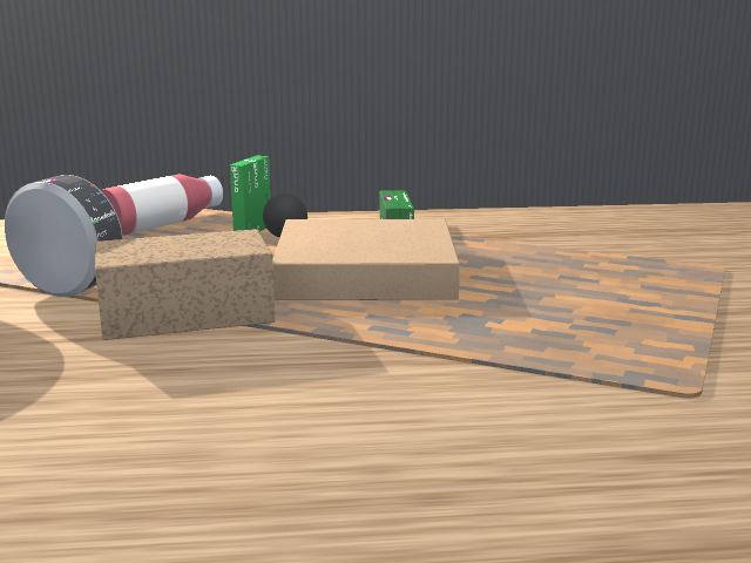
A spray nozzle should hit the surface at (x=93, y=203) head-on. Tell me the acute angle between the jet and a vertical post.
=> ~49 degrees
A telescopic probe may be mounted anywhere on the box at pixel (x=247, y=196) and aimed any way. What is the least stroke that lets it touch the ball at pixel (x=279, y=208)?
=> ~0.01 meters
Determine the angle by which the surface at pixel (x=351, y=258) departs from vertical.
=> ~89 degrees
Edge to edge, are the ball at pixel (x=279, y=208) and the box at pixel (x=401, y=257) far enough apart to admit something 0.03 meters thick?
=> no
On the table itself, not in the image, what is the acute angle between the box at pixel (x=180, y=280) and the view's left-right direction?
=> ~16 degrees
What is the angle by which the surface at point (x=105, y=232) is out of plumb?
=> ~11 degrees
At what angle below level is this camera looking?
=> ~19 degrees
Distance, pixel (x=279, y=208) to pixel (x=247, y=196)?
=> ~0.04 meters
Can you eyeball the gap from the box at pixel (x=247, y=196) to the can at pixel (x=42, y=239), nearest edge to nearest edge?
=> ~0.16 meters
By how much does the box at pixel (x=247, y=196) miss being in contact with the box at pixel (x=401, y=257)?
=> ~0.06 meters
